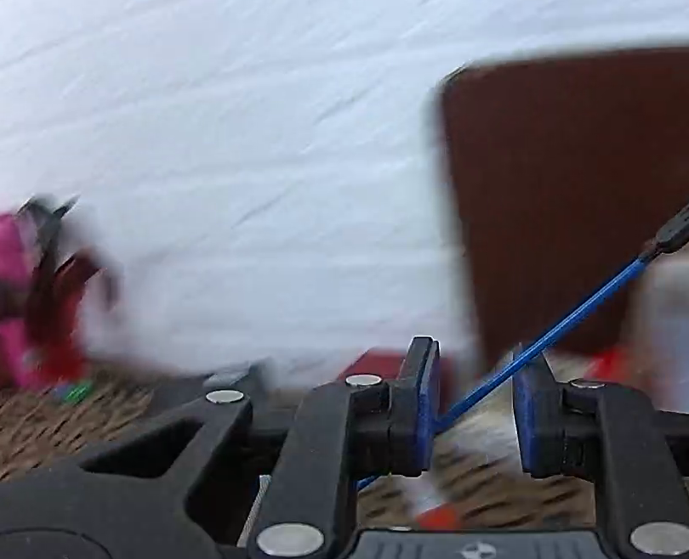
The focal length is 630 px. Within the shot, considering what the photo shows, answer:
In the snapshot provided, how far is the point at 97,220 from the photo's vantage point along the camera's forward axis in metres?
0.626

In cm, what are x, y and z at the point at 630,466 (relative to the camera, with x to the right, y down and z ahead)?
(3.4, 2.4, 7.1)

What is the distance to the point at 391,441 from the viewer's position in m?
0.097

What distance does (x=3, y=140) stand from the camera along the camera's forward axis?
654 millimetres

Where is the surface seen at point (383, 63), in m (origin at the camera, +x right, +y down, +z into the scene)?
(0.025, -0.152, 0.433)

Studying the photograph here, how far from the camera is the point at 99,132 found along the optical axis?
0.577 metres

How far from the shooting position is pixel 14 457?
53.1 cm

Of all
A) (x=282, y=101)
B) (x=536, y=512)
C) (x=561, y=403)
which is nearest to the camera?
(x=561, y=403)

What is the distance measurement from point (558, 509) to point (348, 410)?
11.87 inches

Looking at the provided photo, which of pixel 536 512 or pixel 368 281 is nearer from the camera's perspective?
pixel 536 512

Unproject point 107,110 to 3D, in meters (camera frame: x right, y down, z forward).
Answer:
(-0.231, -0.151, 0.563)

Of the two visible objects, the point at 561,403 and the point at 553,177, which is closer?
the point at 561,403

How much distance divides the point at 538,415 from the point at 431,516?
0.925 feet

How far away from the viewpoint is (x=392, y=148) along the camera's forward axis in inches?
17.97

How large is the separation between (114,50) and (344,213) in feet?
0.875

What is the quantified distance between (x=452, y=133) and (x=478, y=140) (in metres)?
0.019

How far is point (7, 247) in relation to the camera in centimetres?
63.0

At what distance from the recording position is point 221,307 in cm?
59.5

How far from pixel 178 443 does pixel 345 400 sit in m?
0.027

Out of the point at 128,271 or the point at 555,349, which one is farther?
the point at 128,271

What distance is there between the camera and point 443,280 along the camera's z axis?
0.483 meters

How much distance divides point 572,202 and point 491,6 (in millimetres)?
143

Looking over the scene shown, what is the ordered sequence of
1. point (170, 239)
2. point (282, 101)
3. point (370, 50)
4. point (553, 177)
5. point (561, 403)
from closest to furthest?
point (561, 403)
point (553, 177)
point (370, 50)
point (282, 101)
point (170, 239)
